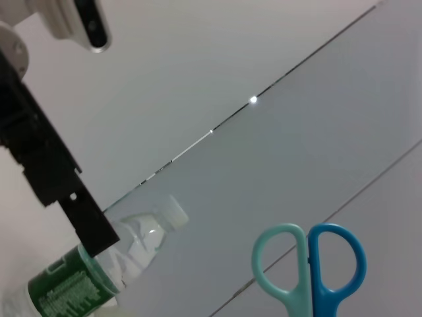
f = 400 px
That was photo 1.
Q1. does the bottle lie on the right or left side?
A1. Left.

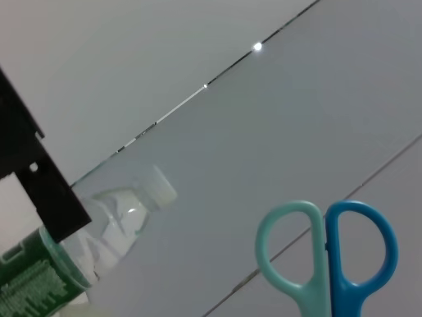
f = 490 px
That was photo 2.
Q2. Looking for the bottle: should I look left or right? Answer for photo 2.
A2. Left.

